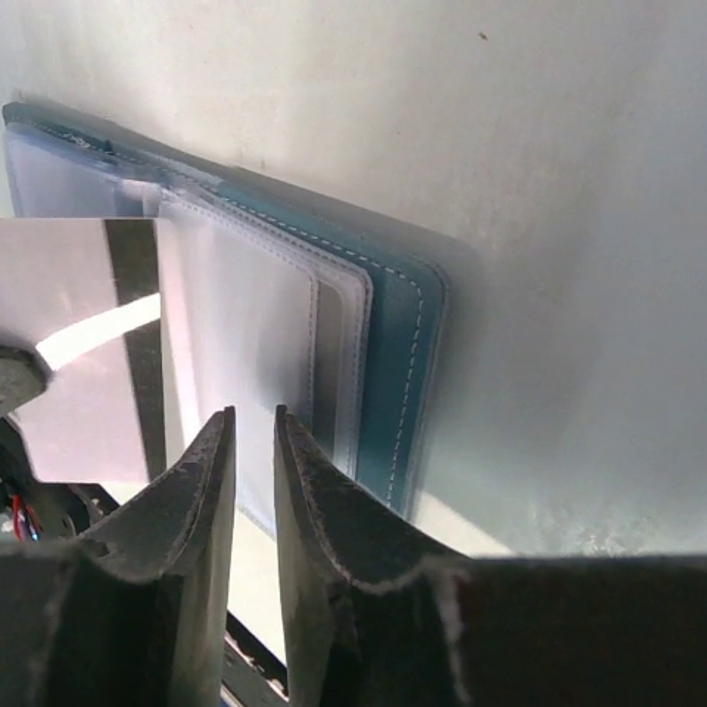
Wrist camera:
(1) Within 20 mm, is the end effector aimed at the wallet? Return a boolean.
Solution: False
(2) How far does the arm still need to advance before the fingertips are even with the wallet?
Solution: The wallet is 10 mm ahead.
